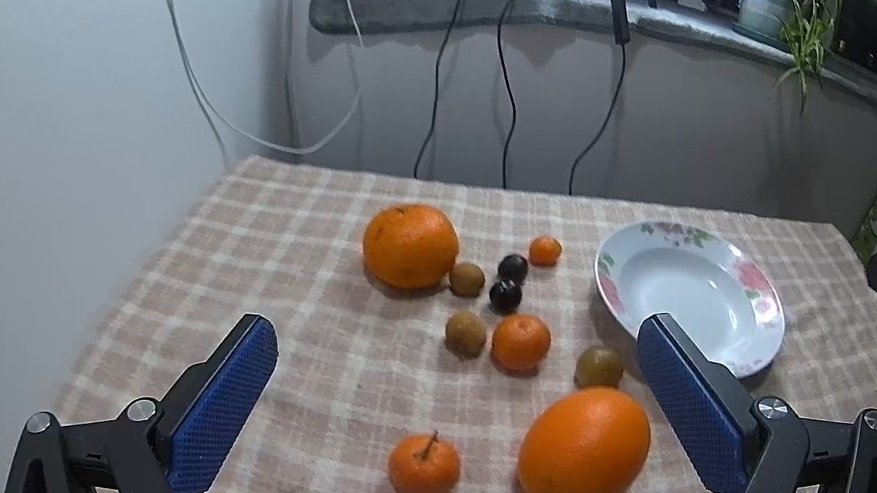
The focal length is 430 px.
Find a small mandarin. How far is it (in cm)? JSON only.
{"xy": [520, 342], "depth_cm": 26.1}
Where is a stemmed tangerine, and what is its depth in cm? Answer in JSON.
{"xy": [423, 467], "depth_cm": 18.4}
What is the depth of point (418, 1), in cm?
51.9
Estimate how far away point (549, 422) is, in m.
0.190
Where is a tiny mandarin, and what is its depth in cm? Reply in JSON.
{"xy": [544, 251], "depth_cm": 35.9}
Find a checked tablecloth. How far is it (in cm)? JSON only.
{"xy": [325, 357], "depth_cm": 26.3}
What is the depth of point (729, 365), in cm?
24.7
